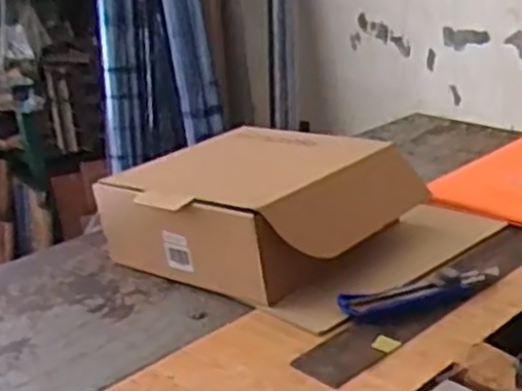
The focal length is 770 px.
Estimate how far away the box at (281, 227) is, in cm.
92.3
